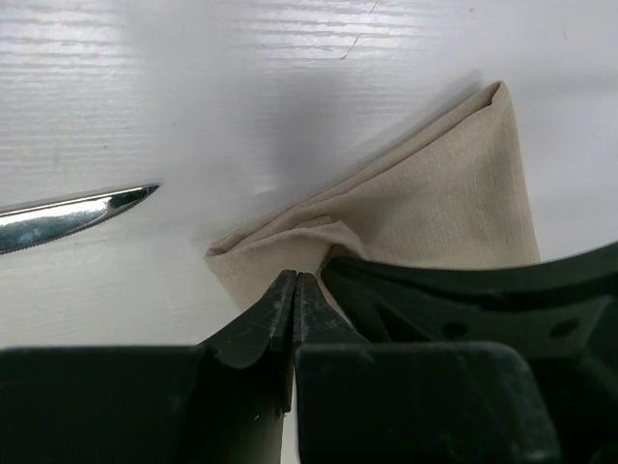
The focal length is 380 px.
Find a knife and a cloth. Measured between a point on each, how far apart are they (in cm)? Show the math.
Knife: at (33, 224), depth ≈ 15.7 cm
Cloth: at (440, 202), depth ≈ 21.5 cm
Gap across the image ≈ 19.1 cm
Depth gap = 21.5 - 15.7 = 5.8 cm
Distance = √(gap across the image² + depth gap²) = √(19.1² + 5.8²) = 20.0 cm
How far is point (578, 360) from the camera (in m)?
0.076
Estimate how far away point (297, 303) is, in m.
0.104
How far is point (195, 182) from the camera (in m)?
0.172
